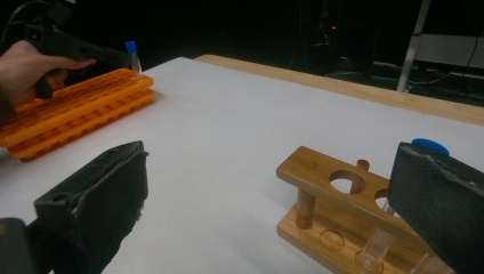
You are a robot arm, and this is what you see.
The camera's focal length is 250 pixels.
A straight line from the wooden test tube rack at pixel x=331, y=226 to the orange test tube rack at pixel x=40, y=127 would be 41.0 centimeters long.
